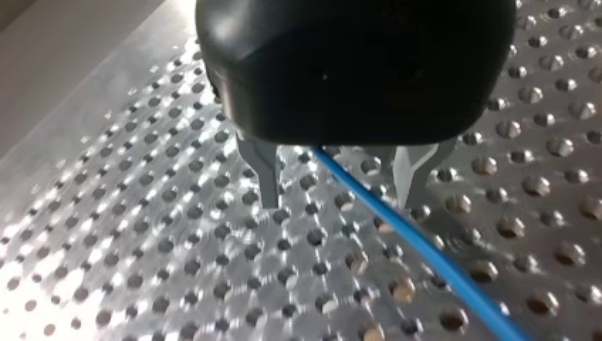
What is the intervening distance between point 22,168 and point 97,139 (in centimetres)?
5.3

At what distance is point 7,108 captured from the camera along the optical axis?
5.299ft

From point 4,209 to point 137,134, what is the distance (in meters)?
0.087

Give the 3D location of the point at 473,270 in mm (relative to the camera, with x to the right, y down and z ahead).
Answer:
(59, 31, 153)

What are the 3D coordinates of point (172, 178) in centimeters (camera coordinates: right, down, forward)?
(-6.8, -0.3, 22.0)

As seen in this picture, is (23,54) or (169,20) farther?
(23,54)

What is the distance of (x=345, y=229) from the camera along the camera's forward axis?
0.176 meters

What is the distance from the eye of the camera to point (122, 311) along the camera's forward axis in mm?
188

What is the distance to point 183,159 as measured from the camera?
0.735ft

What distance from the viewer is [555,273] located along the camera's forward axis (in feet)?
0.475

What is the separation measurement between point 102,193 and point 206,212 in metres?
0.068

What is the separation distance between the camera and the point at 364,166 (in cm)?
18.9

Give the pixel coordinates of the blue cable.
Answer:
(418, 249)

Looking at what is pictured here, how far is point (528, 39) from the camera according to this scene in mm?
197

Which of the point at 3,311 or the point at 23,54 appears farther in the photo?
the point at 23,54

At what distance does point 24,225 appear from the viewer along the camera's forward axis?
9.25 inches

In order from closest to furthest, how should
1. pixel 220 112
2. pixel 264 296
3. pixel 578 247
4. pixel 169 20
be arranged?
pixel 578 247 → pixel 264 296 → pixel 220 112 → pixel 169 20

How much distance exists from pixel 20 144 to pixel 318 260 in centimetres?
21.9
